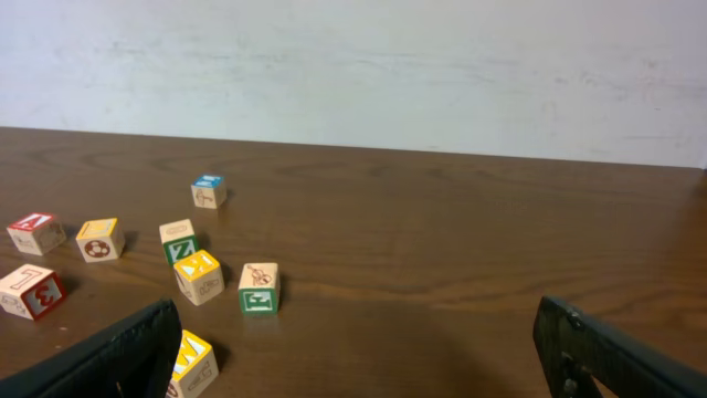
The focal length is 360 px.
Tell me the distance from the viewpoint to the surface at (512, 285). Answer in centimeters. Looks like 34.1 centimeters.
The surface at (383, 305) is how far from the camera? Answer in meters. Maybe 0.317 meters.
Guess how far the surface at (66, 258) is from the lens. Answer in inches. That's 13.9 inches.
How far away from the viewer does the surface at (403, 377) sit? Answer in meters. The surface at (403, 377) sits about 0.260 meters away.
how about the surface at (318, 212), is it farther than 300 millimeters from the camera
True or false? True
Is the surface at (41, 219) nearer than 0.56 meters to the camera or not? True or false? True
